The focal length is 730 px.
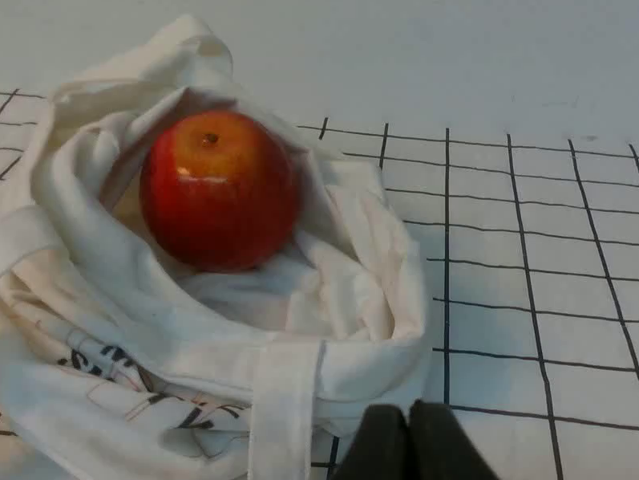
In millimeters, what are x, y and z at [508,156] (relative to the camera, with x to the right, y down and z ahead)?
(143, -64, 545)

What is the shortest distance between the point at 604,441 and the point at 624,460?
0.041ft

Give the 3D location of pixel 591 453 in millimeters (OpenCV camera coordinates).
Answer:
(122, 96, 317)

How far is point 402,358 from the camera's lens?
30.7cm

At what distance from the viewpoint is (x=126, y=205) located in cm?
38.8

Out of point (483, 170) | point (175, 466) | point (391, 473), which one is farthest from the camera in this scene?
point (483, 170)

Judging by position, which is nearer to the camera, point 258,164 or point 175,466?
point 175,466

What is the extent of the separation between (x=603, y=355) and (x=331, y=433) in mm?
156

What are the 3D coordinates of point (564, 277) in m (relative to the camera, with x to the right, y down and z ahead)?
(0.147, 0.022, 0.425)

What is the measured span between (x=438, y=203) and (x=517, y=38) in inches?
5.63

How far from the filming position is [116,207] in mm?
381

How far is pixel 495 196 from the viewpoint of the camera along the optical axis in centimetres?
49.5

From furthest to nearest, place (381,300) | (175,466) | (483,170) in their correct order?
(483,170) → (381,300) → (175,466)

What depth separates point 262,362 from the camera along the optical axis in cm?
29.5

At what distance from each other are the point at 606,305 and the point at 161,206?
250 mm

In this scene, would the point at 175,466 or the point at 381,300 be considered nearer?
the point at 175,466

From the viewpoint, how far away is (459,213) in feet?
1.561

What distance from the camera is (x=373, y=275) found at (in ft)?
1.195

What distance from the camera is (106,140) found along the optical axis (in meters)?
0.352

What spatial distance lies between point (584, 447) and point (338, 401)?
11.8cm

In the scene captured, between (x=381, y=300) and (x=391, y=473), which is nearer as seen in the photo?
(x=391, y=473)

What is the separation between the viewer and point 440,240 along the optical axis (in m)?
0.451

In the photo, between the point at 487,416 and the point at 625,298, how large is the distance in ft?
0.436
